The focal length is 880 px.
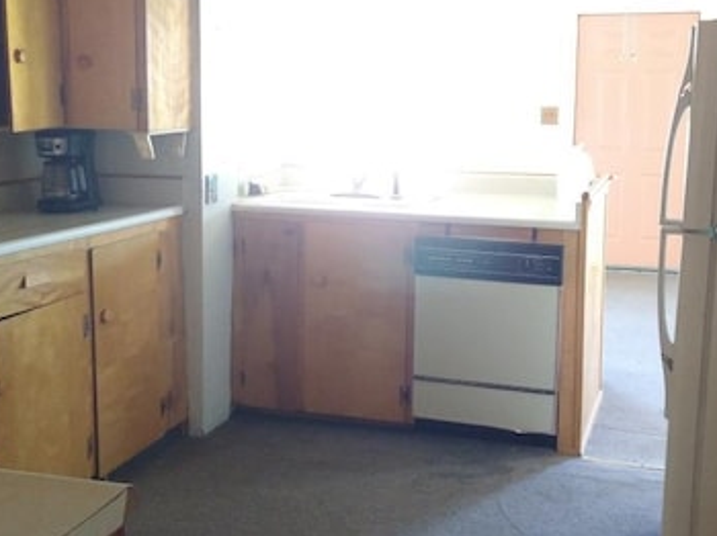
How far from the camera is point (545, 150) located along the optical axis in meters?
4.36

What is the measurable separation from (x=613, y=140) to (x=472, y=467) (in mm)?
4022

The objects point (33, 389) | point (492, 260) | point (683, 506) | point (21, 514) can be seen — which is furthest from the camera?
point (492, 260)

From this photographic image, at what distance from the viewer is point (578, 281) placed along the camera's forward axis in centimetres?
343

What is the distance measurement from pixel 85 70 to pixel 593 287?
2193 mm

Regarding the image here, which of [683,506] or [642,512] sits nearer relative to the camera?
[683,506]

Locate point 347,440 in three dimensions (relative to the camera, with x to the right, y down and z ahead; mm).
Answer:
(-42, 716, 3733)

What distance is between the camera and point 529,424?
3595mm

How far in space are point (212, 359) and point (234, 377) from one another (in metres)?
0.19

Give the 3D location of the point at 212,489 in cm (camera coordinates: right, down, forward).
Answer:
(-53, 80, 330)

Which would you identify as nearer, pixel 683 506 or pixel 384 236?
pixel 683 506

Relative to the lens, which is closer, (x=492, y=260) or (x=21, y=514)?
(x=21, y=514)

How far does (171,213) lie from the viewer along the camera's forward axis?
3.62 meters

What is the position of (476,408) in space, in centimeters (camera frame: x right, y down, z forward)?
(49, 58, 367)

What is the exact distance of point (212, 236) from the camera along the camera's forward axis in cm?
377

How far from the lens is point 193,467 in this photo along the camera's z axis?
3.50 metres

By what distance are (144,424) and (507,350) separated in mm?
1459

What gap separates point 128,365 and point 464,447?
1.37 meters

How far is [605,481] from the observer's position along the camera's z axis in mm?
3308

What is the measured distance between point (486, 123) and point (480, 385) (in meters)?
2.98

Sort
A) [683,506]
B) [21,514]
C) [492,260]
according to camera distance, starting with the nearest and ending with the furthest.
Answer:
[21,514] → [683,506] → [492,260]

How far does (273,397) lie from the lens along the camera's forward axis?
3955 mm

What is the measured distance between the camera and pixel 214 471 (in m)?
3.46
